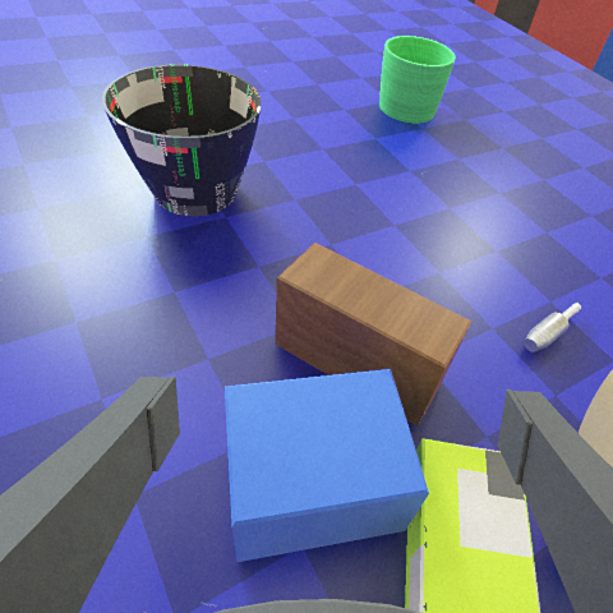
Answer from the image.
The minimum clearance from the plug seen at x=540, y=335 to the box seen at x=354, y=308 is 4.6 cm.
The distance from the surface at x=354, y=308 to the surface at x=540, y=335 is 9.7 cm.
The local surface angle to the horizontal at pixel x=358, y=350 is 90 degrees.
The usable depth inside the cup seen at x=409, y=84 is 3.5 cm.
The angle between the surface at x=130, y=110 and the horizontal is 77 degrees.
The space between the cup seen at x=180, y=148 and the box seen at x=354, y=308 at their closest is 6.9 cm.
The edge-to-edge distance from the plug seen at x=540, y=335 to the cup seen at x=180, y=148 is 15.9 cm.
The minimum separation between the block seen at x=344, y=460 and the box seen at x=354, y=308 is 0.6 cm.
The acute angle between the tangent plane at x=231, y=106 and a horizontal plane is 76 degrees.
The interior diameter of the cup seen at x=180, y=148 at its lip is 6.9 cm.
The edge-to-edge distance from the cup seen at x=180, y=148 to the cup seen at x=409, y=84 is 12.3 cm.
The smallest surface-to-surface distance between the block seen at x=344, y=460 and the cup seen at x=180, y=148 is 11.6 cm.
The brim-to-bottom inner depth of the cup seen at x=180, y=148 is 4.8 cm.
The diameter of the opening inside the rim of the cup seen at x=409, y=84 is 4.6 cm.
